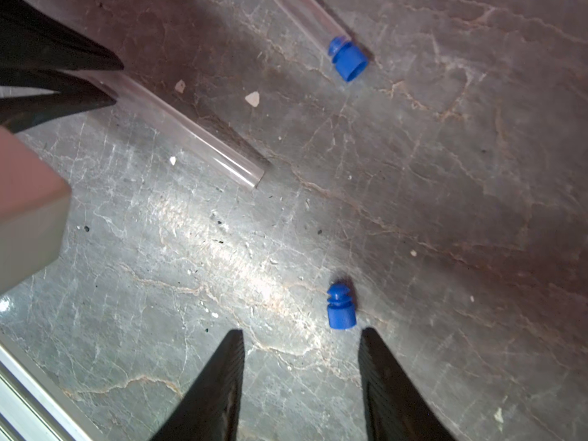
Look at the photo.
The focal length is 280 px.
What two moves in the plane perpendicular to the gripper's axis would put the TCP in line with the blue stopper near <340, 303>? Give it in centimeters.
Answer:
2.2 cm to the right / 3.3 cm down
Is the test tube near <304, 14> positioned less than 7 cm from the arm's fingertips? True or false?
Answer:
False
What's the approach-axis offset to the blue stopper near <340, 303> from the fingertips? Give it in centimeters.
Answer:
Approx. 5.0 cm
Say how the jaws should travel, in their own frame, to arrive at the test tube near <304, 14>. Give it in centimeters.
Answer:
0.2 cm to the right / 10.1 cm up / 12.5 cm forward
